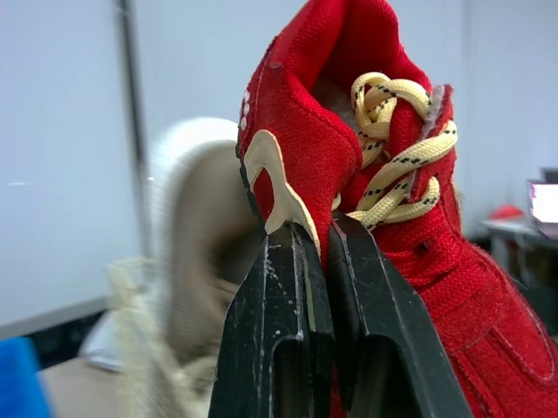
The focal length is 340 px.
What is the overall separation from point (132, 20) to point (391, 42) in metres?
0.76

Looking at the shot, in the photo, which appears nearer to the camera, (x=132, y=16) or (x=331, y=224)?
(x=331, y=224)

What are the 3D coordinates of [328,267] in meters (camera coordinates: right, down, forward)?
(0.011, 0.014, 0.080)

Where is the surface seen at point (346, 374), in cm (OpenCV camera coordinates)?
(1.2, 3.1, 6.4)

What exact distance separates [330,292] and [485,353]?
4.7cm

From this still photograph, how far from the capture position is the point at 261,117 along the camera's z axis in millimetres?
109

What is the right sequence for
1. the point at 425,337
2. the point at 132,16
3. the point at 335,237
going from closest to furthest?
the point at 425,337
the point at 335,237
the point at 132,16

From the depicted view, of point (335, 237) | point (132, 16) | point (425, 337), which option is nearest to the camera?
point (425, 337)

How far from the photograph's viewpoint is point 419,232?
0.10m

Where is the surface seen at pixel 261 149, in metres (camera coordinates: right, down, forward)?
(-0.006, -0.018, 0.106)

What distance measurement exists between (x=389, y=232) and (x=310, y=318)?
0.05 m

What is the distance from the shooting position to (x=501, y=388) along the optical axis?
84 millimetres

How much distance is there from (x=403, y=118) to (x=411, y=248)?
0.129 feet

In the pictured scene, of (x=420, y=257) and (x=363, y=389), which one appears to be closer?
(x=363, y=389)

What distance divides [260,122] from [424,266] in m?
0.07

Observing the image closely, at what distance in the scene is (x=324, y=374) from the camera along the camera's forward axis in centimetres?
6.1

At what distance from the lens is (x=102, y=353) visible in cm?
48.6

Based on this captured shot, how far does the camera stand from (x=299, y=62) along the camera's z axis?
0.10 m

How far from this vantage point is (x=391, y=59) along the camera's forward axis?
0.11 m

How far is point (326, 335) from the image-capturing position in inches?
2.35

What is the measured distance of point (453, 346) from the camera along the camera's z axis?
8.8 cm

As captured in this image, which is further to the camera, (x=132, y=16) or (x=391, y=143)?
(x=132, y=16)
